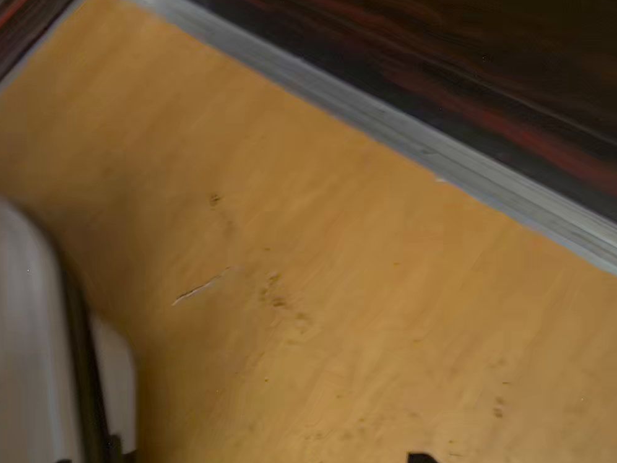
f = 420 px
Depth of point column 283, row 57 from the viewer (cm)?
44.3 cm
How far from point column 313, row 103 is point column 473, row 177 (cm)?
14.4 cm
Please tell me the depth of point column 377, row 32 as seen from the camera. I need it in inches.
14.0 in
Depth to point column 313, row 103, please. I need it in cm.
38.9 cm
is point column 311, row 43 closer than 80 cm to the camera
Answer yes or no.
yes
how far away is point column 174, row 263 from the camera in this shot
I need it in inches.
13.2 in
